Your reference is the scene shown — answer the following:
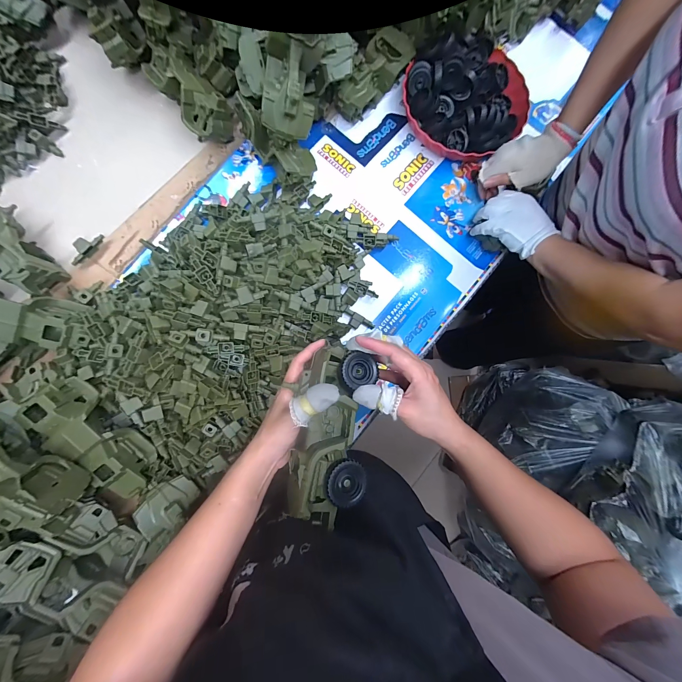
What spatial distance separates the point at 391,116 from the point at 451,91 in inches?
4.47

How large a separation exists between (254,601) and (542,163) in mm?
686

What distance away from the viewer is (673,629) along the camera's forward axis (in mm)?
170

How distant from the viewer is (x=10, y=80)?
491 mm

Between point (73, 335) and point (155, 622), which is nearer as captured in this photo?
point (155, 622)

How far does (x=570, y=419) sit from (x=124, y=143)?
122.7cm

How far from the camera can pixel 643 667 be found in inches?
6.37

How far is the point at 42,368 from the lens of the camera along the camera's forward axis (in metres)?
0.43

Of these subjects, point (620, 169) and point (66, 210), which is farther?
point (66, 210)

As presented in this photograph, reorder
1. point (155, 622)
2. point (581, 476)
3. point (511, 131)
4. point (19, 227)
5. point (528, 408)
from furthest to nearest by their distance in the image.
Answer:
1. point (528, 408)
2. point (581, 476)
3. point (511, 131)
4. point (19, 227)
5. point (155, 622)

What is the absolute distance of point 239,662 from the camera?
176mm

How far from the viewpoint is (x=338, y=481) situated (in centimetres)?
28.5

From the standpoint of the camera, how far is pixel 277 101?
16.53 inches

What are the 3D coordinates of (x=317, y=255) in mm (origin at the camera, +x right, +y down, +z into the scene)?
(-38, -139, 469)

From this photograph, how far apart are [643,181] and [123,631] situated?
2.075ft

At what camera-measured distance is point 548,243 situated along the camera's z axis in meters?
0.47

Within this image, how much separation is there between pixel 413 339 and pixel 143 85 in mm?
711

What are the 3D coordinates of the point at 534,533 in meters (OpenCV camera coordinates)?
(0.188, 0.187, 0.280)

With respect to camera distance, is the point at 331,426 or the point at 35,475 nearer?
the point at 331,426

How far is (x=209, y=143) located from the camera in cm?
53.5

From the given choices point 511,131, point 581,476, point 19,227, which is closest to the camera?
point 19,227

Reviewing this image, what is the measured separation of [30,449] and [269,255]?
434 millimetres

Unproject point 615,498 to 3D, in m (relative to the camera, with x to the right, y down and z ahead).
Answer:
(0.596, 0.341, 0.624)
